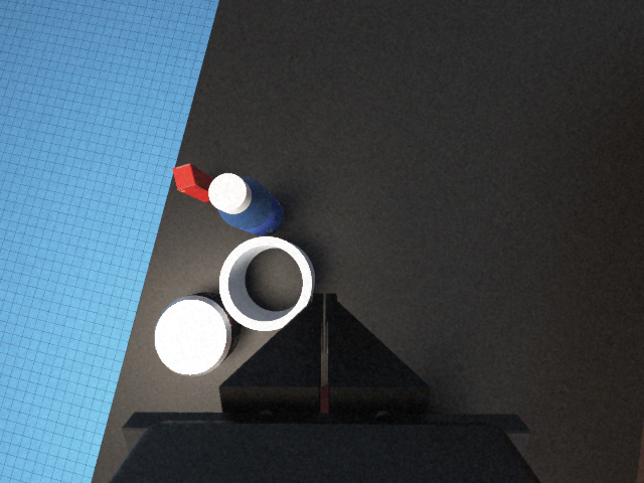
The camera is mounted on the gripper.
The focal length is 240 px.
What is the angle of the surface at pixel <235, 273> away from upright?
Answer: 0 deg.
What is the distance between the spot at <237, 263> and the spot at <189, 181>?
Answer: 97 millimetres.
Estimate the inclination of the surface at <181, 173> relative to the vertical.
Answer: 90 deg.
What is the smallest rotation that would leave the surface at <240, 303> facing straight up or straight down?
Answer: 90 deg.
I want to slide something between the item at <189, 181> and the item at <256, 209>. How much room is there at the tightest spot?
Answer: 38 millimetres.
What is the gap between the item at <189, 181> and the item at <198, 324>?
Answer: 110 millimetres.
